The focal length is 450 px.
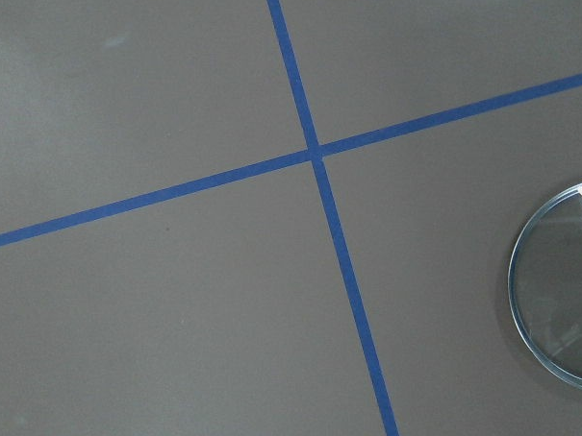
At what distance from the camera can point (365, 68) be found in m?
0.385

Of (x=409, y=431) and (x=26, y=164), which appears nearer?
(x=409, y=431)

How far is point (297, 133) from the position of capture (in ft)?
1.264

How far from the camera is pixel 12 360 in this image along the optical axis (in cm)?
38.8

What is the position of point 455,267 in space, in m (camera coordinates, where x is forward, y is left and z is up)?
(0.374, -0.137, -0.041)

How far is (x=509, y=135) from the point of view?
377 millimetres

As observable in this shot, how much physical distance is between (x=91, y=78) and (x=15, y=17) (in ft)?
0.303

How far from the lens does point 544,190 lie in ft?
1.226

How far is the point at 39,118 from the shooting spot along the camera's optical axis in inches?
15.60

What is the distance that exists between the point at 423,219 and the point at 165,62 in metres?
0.261

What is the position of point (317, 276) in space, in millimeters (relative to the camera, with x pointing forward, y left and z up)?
(379, -23, -49)

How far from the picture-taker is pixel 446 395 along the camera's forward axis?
0.370 meters

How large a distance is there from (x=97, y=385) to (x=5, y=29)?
0.330m

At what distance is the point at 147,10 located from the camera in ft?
1.299

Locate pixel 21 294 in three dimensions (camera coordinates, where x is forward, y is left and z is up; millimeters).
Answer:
(390, 238, -68)

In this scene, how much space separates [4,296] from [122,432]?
159 mm

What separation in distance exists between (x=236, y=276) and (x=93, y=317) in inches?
5.12

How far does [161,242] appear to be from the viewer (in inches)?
15.21

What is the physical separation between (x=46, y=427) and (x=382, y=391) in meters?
0.292
